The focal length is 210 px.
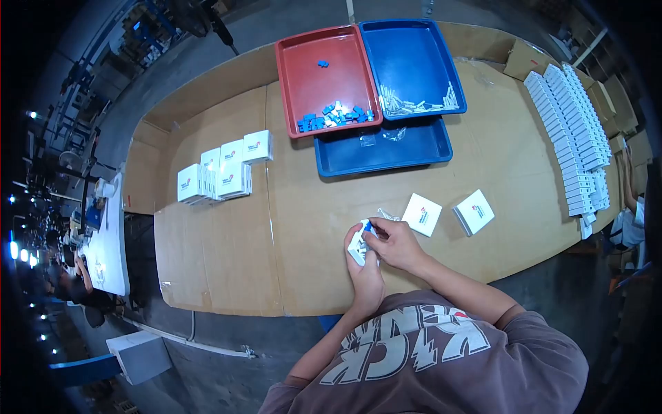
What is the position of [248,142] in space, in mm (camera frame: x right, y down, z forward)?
(-259, -205, 562)

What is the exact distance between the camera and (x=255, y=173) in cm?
59.1

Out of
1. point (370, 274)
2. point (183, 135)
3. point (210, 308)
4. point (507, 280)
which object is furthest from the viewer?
point (183, 135)

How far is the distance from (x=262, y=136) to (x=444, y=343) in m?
0.637

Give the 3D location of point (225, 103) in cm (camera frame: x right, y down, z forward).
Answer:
(-41.1, -40.6, 63.4)

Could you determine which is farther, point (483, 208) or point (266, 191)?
point (266, 191)

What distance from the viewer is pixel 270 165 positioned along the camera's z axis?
1.933 ft

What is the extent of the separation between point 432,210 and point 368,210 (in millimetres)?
165

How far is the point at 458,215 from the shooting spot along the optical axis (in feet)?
1.546

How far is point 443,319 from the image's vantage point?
0.953 ft

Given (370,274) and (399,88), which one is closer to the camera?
(370,274)

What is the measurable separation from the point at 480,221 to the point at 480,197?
0.061 meters

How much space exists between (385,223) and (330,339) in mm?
259

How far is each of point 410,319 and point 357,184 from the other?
355 millimetres

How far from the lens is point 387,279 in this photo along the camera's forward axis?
486mm

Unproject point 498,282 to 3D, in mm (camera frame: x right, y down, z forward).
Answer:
(458, 198, 448)

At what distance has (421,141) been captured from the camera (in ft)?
1.719

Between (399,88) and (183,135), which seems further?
(183,135)

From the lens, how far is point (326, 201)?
1.819ft

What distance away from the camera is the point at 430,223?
49.4 centimetres

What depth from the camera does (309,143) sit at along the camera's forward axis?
1.900ft

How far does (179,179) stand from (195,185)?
0.239 feet

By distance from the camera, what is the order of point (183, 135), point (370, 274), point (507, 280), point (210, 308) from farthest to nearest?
1. point (183, 135)
2. point (210, 308)
3. point (507, 280)
4. point (370, 274)
